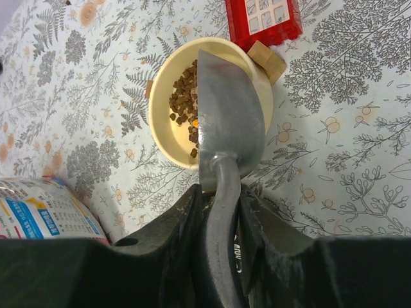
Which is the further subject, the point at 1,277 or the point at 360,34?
the point at 360,34

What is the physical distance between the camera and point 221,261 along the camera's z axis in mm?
94

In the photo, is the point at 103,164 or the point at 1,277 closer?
the point at 1,277

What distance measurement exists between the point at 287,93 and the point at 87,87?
0.330m

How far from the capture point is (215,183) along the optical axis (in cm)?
14.5

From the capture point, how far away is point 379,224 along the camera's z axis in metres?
0.226

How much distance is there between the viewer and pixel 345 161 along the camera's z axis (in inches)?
9.56

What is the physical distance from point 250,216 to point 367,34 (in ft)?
0.744

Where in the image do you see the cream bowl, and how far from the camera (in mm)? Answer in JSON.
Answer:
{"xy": [165, 123], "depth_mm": 311}

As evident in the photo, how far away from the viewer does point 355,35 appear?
24.2cm

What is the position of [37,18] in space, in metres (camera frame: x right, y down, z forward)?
(-0.324, -0.262, 0.552)

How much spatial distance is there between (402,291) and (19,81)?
69.7cm

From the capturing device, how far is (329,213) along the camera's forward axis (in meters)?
0.248

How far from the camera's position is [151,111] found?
11.82 inches

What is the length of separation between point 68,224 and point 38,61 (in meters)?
0.362

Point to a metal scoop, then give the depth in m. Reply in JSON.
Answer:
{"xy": [229, 123], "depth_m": 0.147}

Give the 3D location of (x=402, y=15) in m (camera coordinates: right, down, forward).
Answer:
(0.165, -0.117, 0.222)

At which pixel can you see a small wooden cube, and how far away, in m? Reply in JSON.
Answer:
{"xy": [267, 59], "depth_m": 0.240}

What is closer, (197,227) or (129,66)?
(197,227)

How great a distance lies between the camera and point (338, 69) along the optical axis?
0.816 feet
